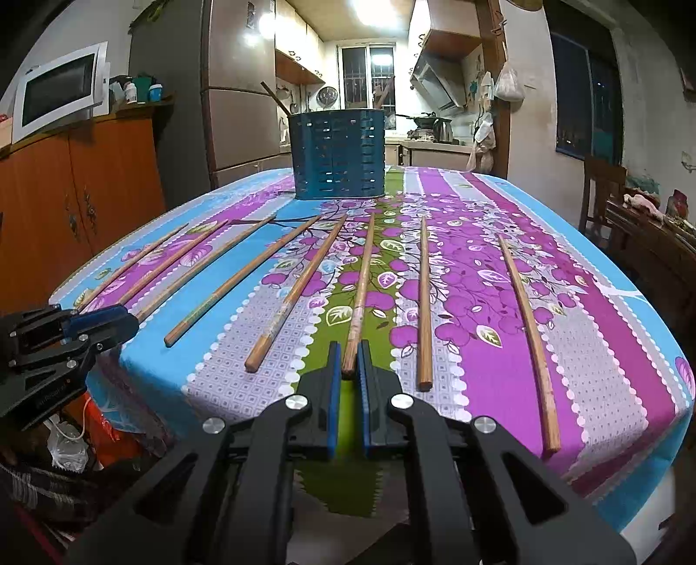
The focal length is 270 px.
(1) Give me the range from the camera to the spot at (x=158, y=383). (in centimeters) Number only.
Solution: 11.8
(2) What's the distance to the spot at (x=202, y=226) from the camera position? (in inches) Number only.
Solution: 13.6
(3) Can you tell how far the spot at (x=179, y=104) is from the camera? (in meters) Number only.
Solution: 0.737
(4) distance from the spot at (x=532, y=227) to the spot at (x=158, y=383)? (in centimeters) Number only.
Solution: 42.6
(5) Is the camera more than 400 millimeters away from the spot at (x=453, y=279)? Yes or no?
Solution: No
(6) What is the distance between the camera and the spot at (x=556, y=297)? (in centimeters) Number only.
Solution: 16.6
